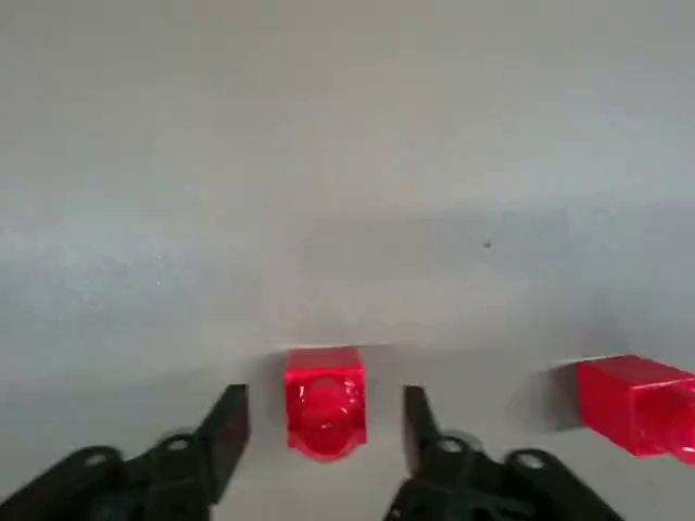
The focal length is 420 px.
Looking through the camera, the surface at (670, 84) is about 0.208 m away.
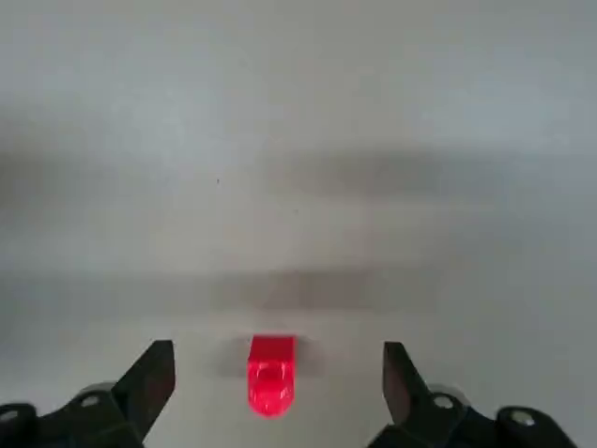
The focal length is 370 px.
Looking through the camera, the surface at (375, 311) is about 0.268 m away.
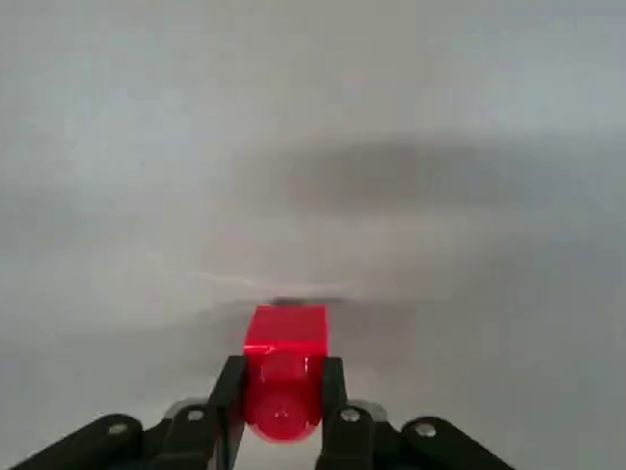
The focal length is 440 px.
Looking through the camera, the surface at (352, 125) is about 0.194 m away.
